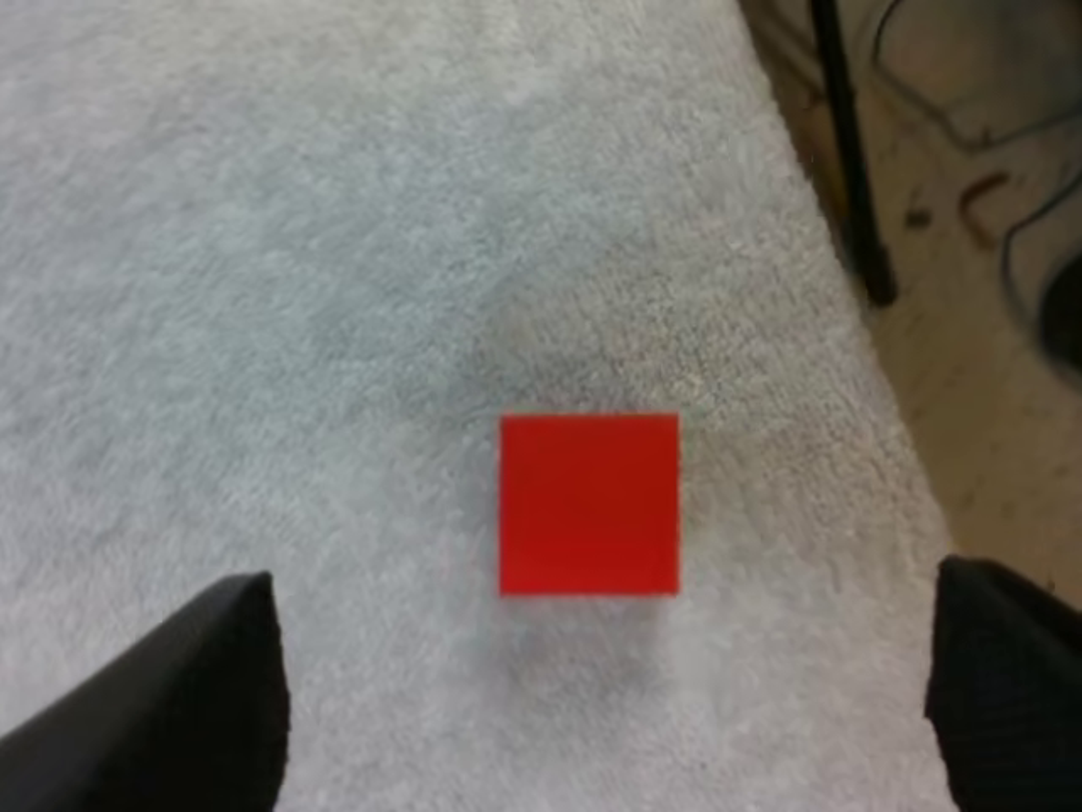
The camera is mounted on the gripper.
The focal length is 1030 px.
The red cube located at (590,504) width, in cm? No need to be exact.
4 centimeters

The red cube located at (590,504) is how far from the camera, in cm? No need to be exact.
22 centimeters

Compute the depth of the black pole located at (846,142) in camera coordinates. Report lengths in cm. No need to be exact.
93 centimeters

